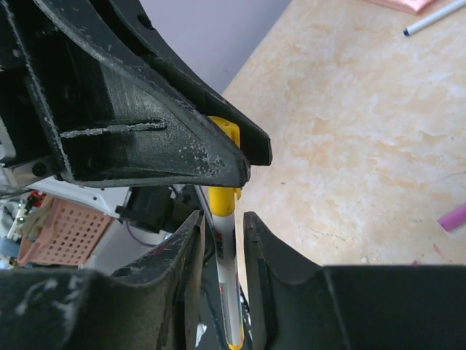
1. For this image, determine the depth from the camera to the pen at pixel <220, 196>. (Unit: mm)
116 millimetres.
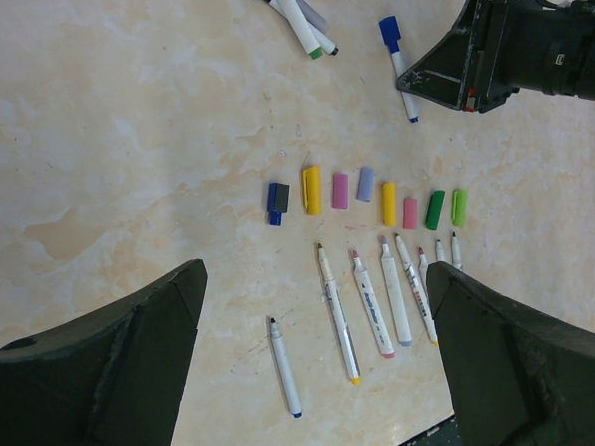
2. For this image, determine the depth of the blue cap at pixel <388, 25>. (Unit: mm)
379 millimetres.
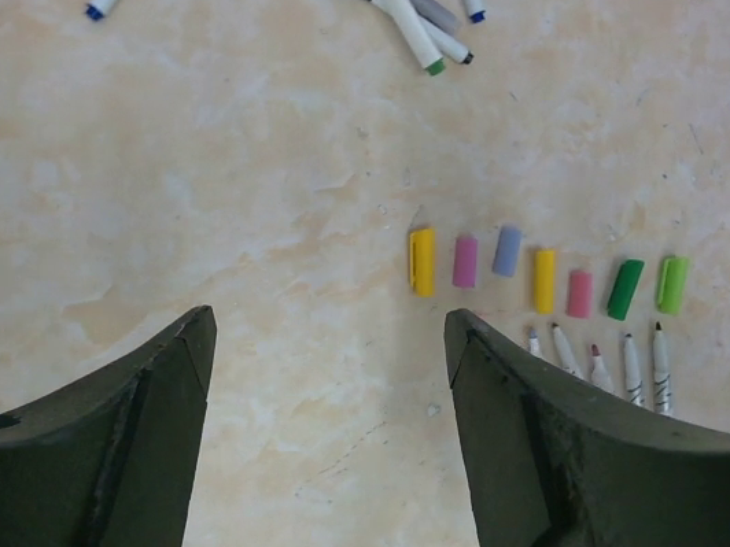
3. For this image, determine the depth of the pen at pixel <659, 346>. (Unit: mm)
372 millimetres.
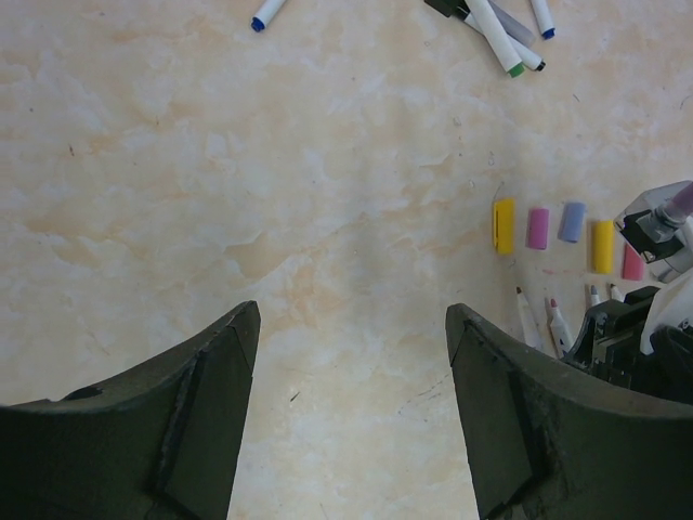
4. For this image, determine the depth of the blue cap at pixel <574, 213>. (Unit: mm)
323 millimetres.
